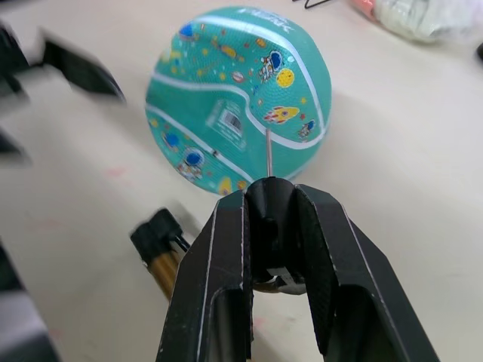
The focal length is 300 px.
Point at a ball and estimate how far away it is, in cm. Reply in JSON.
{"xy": [242, 99], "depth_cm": 25.3}
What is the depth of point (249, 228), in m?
0.08
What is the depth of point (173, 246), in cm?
28.0
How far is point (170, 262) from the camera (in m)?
0.27
